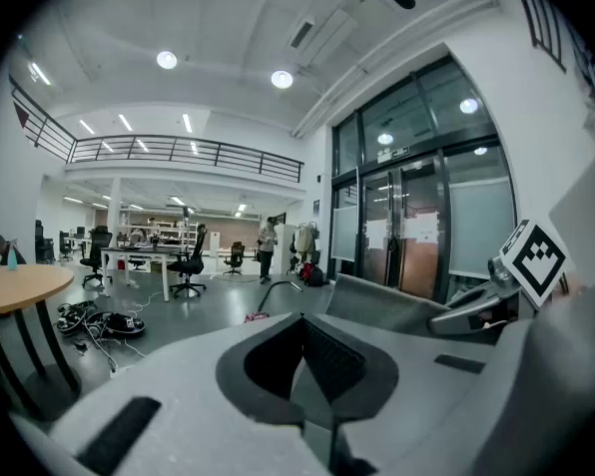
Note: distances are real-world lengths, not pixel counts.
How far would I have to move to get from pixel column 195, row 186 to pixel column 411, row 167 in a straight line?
Around 5.11 m
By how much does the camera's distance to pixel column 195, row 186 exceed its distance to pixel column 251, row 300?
Around 1.34 m
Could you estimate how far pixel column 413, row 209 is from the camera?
Around 2.06 m
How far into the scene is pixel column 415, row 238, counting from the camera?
Around 2.02 m
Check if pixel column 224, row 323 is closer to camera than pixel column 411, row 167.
Yes
